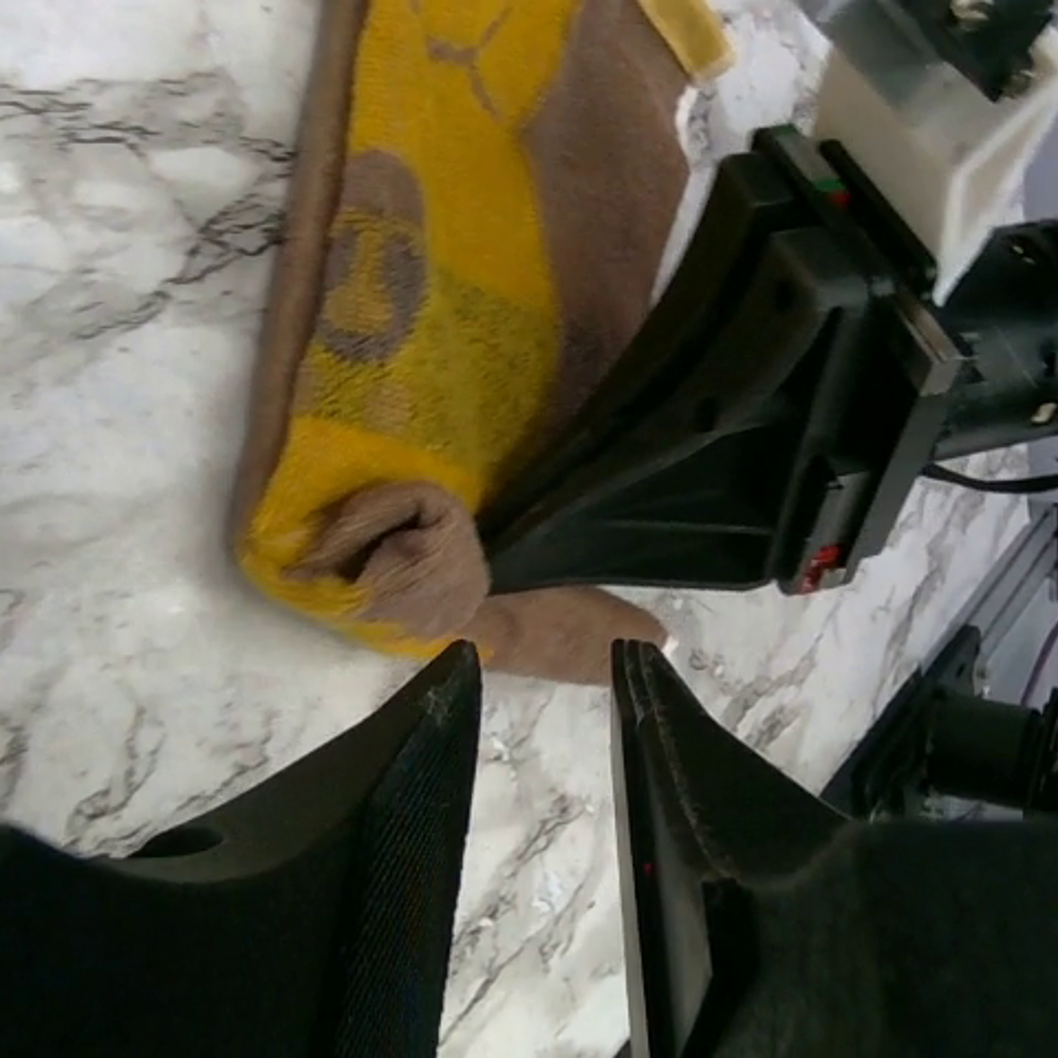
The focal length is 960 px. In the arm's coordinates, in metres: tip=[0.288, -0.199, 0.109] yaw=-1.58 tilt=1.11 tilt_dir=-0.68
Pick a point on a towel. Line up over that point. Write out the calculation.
Towel: at (488, 181)
Where the gripper would land: (201, 597)
Error right in the image ≈ 0.071 m
Error up in the image ≈ 0.101 m
Image right, in the arm's axes = (cos(yaw), sin(yaw)) = (cos(-1.58), sin(-1.58)) = (-0.009, -1.000)
Image up, in the arm's axes = (-sin(yaw), cos(yaw)) = (1.000, -0.009)
Move = error right * image right + error up * image up = 0.071 * (-0.009, -1.000) + 0.101 * (1.000, -0.009) = (0.100, -0.072) m
New position = tip + move = (0.288, -0.199) + (0.100, -0.072) = (0.388, -0.271) m
Length of the move = sqrt(0.100^2 + (-0.072)^2) = 0.123 m
Already lined up (within 0.02 m)? 0.123 >= 0.02, so no
